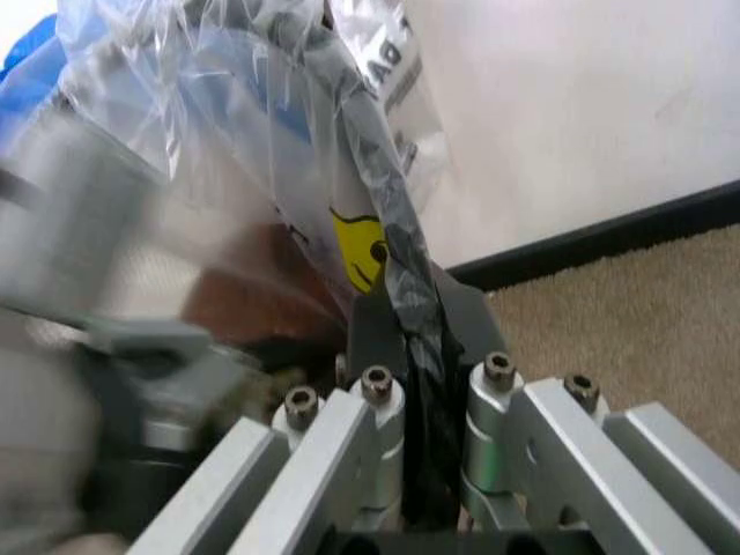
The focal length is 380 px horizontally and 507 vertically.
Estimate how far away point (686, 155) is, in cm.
42.1
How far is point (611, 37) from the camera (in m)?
0.354
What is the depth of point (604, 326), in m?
0.467
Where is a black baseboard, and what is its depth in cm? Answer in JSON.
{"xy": [712, 208], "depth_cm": 45.6}
